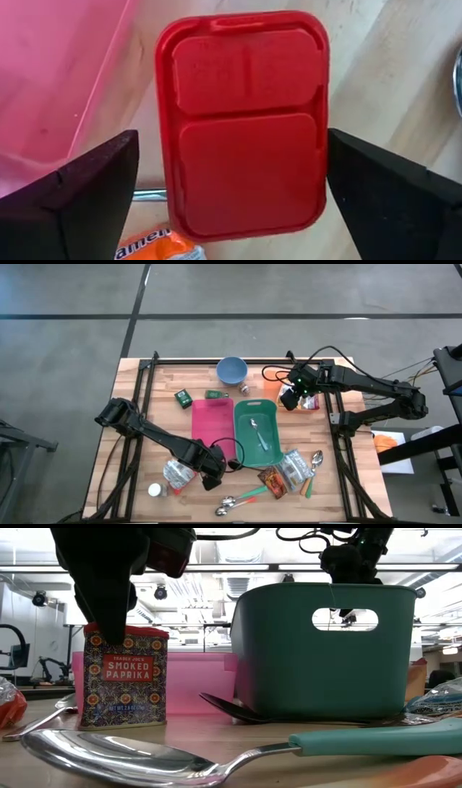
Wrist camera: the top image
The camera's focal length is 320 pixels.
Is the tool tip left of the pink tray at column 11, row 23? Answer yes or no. no
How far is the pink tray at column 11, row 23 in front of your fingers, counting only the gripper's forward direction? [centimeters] 5.7cm
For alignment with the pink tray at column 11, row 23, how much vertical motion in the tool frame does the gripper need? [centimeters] 3.1cm up
